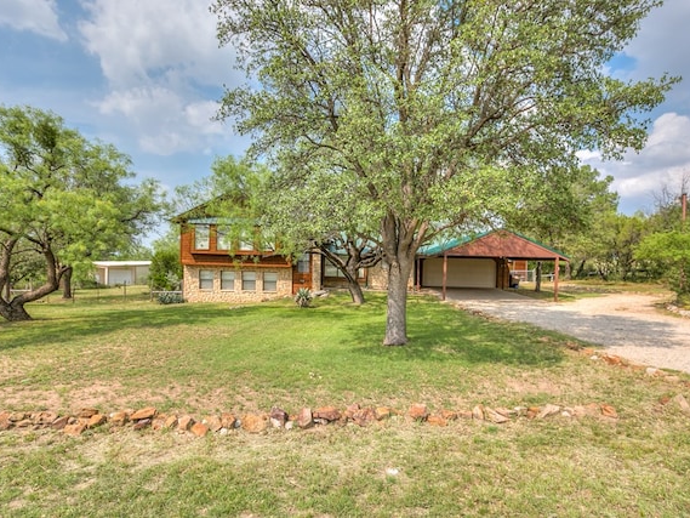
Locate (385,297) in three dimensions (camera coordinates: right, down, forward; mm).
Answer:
(2310, 2218, 21157)

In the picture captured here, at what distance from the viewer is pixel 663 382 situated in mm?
6243

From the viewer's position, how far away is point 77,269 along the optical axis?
11.6m

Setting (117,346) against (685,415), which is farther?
(117,346)

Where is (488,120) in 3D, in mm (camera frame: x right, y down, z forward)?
(3211, -3094, 8235)

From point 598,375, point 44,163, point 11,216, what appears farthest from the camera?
point 44,163

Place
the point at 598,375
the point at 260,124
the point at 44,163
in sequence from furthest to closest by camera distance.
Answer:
the point at 44,163
the point at 260,124
the point at 598,375

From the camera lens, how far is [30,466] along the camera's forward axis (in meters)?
3.85

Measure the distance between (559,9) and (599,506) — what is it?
838 cm

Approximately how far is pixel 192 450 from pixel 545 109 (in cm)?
835

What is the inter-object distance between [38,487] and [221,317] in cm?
1150

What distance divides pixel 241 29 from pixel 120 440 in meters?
8.42

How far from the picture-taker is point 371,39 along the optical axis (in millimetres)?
8192

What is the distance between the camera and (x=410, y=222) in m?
8.52

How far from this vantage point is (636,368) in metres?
7.03

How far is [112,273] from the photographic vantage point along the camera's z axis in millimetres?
42725

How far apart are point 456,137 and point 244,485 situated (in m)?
6.75

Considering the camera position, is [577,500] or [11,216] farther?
[11,216]

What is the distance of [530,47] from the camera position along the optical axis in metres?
6.67

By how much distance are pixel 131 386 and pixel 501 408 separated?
19.5 feet

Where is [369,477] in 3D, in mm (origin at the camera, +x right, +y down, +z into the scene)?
(241, 2135, 3624)

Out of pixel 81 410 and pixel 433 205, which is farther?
pixel 433 205

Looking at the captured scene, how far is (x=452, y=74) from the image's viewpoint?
703 centimetres
